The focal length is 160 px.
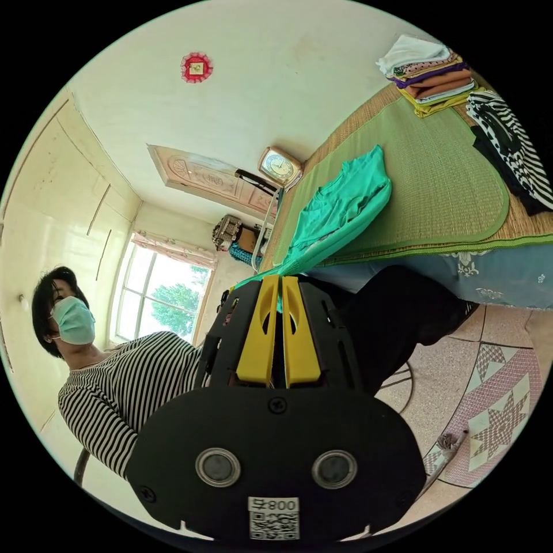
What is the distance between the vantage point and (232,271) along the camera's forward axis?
11.587ft

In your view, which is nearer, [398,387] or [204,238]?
[398,387]

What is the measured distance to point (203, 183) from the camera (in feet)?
6.665

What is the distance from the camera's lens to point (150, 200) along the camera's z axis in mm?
2677

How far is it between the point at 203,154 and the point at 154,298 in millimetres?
3355

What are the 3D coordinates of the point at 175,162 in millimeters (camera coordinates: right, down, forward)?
(-1392, -1573, 1557)

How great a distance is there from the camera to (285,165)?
4.014 feet

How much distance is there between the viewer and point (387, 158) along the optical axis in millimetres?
371

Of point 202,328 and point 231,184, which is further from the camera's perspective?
point 202,328

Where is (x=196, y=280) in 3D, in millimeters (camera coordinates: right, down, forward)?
(-1920, 1, 3424)

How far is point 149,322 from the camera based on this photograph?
124.35 inches

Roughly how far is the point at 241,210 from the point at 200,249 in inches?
54.12

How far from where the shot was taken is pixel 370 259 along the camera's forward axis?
0.367m

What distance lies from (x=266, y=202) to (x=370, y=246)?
2144 mm

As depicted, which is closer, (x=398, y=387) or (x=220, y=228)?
(x=398, y=387)

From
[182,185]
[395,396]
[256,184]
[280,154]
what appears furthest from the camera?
[182,185]

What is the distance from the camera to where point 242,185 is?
1.909 metres

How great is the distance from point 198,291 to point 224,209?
1.958m

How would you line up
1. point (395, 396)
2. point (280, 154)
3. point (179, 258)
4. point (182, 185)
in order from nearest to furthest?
point (395, 396) < point (280, 154) < point (182, 185) < point (179, 258)

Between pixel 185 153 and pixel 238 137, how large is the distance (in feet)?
2.720

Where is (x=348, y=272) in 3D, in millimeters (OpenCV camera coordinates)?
(220, -26, 494)

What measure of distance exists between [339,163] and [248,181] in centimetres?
134.2

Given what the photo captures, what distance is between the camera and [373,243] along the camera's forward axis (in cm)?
36.6
